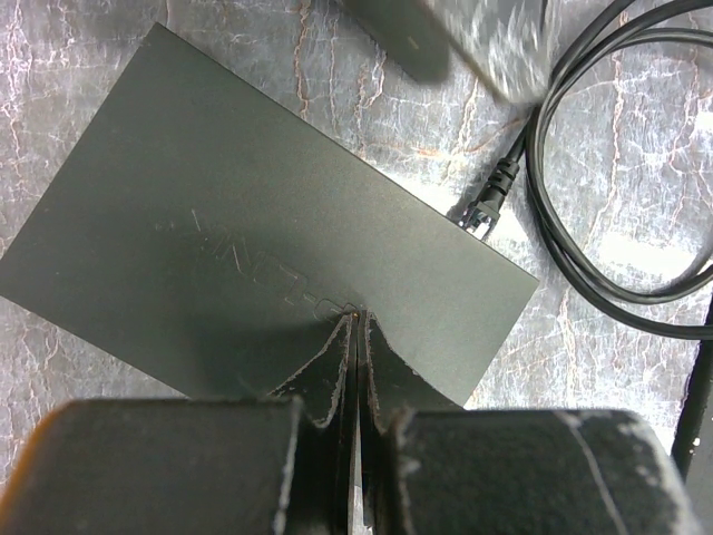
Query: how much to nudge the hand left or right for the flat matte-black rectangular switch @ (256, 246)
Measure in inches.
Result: 1.3 to the left
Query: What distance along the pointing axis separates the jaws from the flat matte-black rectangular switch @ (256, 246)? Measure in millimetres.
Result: 19
